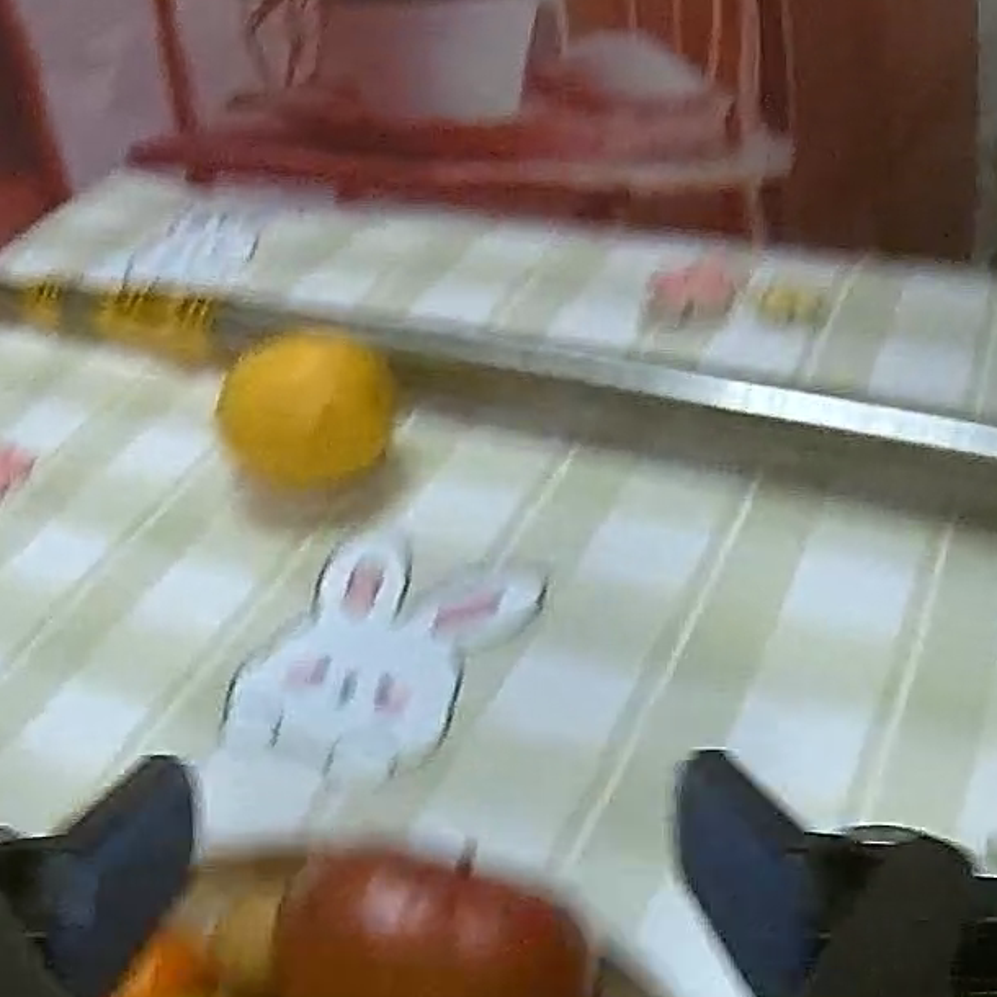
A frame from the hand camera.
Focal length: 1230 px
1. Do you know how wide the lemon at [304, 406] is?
6.1 centimetres.
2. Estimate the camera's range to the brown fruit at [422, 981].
21.0 centimetres.
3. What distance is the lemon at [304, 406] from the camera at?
40.1 centimetres.
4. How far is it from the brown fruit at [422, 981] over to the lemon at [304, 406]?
22.8 centimetres.
